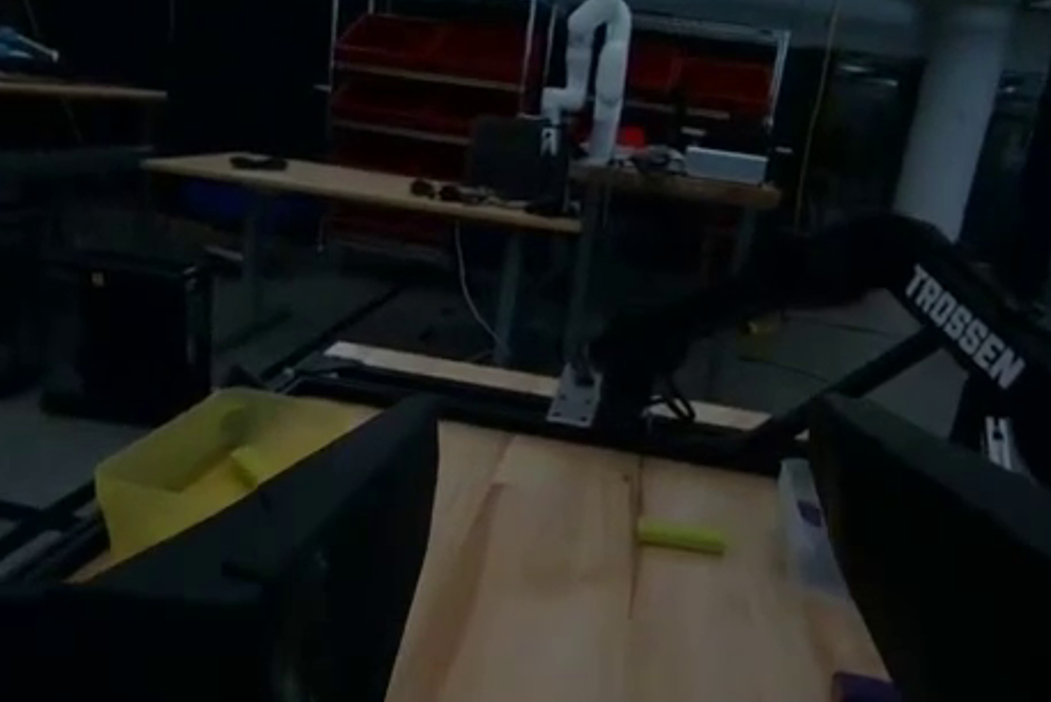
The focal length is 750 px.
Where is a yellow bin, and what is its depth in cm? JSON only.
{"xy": [196, 466], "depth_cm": 63.7}
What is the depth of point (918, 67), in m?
4.530
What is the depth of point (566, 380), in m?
0.935
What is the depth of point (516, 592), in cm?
56.2
